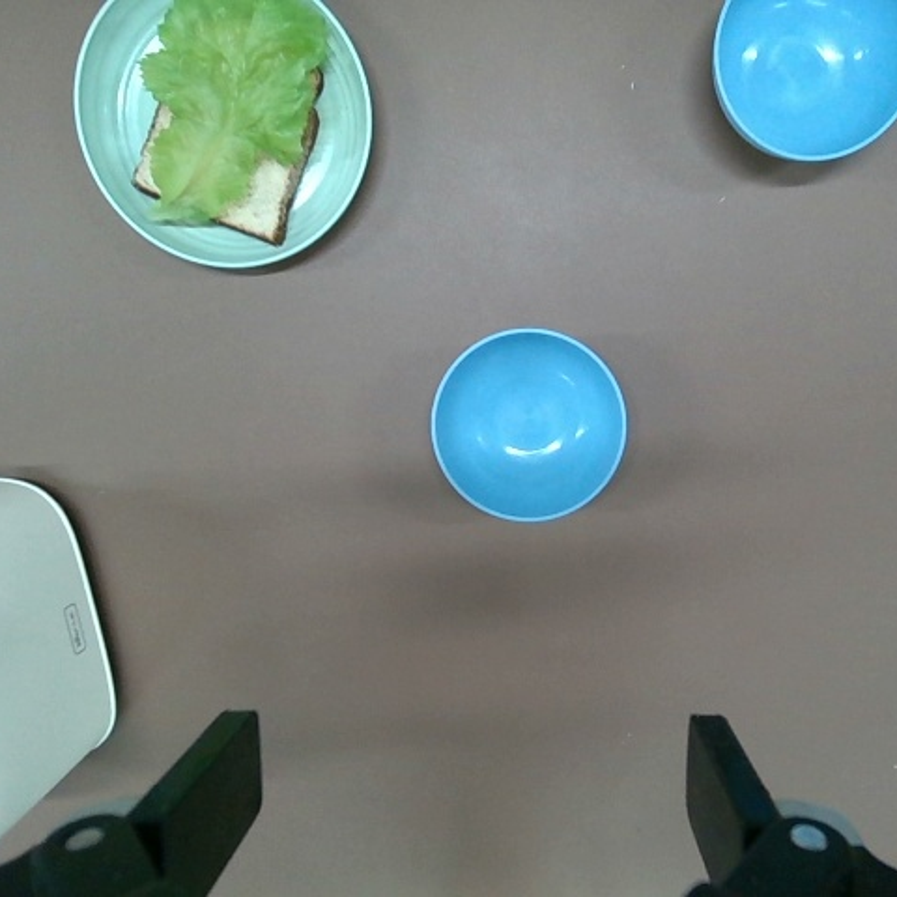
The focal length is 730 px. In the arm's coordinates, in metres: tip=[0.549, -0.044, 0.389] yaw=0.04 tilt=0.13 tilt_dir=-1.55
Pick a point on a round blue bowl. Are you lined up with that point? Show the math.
Round blue bowl: pixel (527, 415)
Where the gripper would land: (509, 429)
Gap right in the picture ≈ 0.013 m
Gap up in the picture ≈ 0.009 m
Picture right, in the arm's axes = (cos(yaw), sin(yaw)) = (cos(0.04), sin(0.04)) = (0.999, 0.040)
Picture up, in the arm's axes = (-sin(yaw), cos(yaw)) = (-0.040, 0.999)
Move = gap right × picture right + gap up × picture up = 0.013 × (0.999, 0.040) + 0.009 × (-0.040, 0.999) = (0.013, 0.010) m
Target = tip + move = (0.549, -0.044) + (0.013, 0.010) = (0.562, -0.034) m
Length of the move = √(0.013² + 0.010²) = 0.016 m
Lined up (within 0.02 m)? 0.016 < 0.02, so yes
